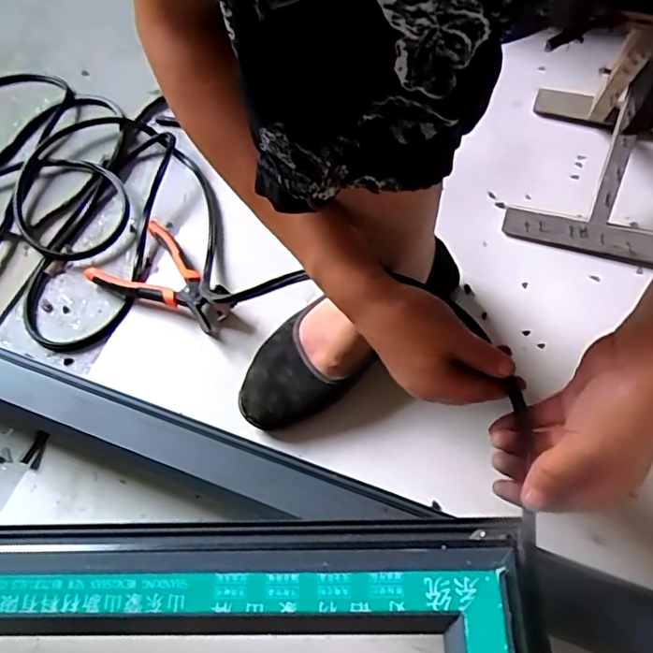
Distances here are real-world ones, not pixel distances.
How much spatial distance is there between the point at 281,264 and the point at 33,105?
428mm

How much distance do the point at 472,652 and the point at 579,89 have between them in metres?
0.670

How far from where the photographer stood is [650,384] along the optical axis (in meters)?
0.316

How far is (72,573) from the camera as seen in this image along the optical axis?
1.078ft

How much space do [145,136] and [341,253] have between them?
0.494m

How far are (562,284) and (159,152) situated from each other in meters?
0.520

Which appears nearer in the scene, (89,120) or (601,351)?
(601,351)

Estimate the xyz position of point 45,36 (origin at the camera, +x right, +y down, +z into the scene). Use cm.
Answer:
(-41.2, -42.5, 84.2)

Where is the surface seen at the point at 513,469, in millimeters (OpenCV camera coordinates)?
(127, 97, 391)

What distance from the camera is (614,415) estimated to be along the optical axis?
0.328 meters

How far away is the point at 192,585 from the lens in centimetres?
32.2

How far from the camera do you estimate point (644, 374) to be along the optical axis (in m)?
0.319

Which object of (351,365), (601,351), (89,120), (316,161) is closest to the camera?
(316,161)

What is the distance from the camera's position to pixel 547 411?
1.343 feet

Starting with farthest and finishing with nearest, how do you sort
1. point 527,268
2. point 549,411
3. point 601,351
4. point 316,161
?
point 527,268 > point 549,411 > point 601,351 > point 316,161

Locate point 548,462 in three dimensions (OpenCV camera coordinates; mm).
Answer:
(140, 86, 363)

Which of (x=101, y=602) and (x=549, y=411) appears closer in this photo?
(x=101, y=602)

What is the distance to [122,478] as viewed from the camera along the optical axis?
529 mm

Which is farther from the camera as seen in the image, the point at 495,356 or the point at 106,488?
the point at 106,488

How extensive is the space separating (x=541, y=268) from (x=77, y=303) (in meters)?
0.510

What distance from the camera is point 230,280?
2.100ft

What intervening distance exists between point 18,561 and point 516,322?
1.571 ft

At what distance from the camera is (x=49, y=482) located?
52.9 cm
